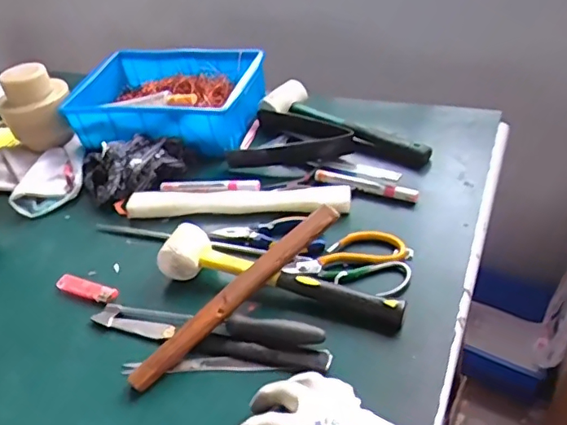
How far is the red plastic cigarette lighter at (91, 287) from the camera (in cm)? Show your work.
Opposite edges: (58, 280), (116, 298)
True size ≈ 7.2 cm
Apparent size = √((116 - 58)² + (298 - 280)²) = 61 px
Focal length ≈ 550 px
Depth = focal length × true size / apparent size = 550 × 7.2 / 61 = 64.9 cm
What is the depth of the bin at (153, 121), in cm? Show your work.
Opposite edges: (60, 105), (258, 109)
True size ≈ 32.5 cm
Apparent size = √((258 - 60)² + (109 - 105)²) = 198 px
Depth = focal length × true size / apparent size = 550 × 32.5 / 198 = 90.3 cm
